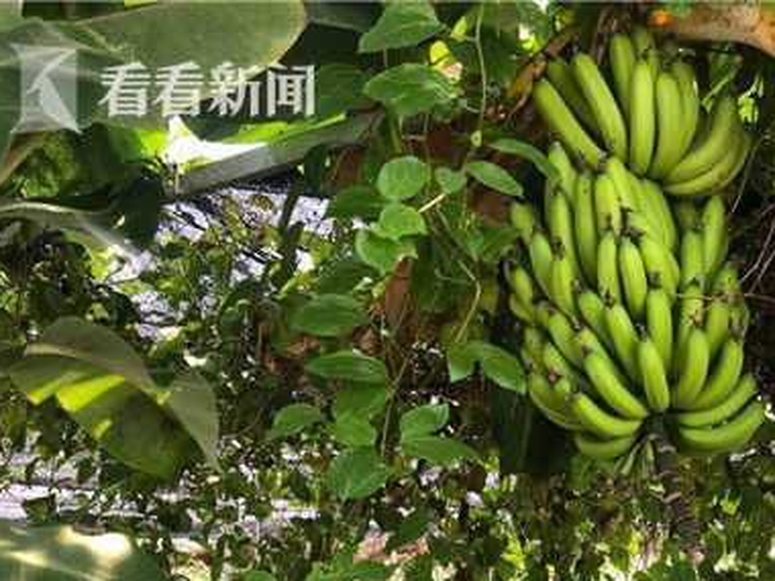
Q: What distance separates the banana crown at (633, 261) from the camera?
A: Approximately 2.65 m.
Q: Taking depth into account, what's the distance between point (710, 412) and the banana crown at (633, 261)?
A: Approximately 0.29 m.
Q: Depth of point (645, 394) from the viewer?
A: Approximately 2.71 m.
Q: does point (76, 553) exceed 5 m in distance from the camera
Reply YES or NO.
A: NO.
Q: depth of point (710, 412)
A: Approximately 2.79 m.
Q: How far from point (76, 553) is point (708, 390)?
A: Approximately 1.01 m.
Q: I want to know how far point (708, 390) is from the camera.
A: Approximately 2.78 m.
